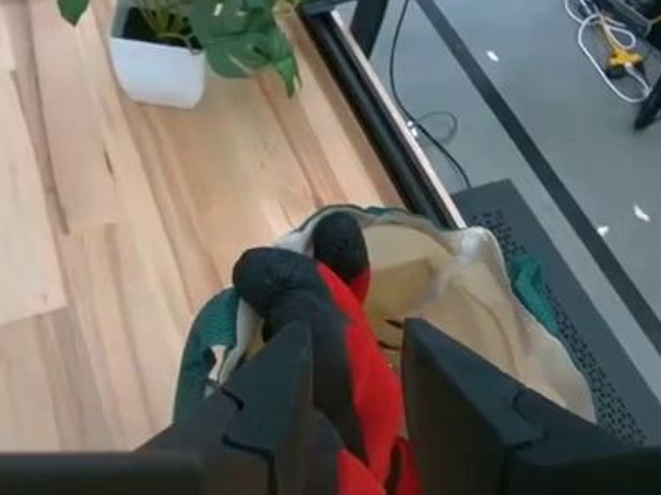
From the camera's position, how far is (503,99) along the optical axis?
5.830 feet

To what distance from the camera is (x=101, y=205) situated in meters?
0.364

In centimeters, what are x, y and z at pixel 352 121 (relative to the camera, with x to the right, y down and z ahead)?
(1.8, -10.6, 45.3)

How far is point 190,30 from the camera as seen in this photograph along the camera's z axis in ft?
1.184

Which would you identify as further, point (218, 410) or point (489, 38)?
point (489, 38)

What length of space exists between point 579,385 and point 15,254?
12.90 inches

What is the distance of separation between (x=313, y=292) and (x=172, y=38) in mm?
257

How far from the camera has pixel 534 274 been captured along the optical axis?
0.779 feet

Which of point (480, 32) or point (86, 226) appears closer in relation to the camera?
point (86, 226)

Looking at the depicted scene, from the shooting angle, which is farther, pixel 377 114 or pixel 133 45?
pixel 377 114

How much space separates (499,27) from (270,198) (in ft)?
6.111

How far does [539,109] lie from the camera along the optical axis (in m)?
1.790

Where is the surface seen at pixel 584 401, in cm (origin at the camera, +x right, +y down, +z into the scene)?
(10.2, 6.2, 21.8)

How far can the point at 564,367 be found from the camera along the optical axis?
0.221 m

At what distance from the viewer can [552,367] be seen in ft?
0.735

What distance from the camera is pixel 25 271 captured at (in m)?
0.331

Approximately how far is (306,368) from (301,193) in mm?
330

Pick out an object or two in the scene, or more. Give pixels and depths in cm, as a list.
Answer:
- potted plant [190, 17]: 32.6 cm
- beige gardening bag [496, 307]: 25.1 cm
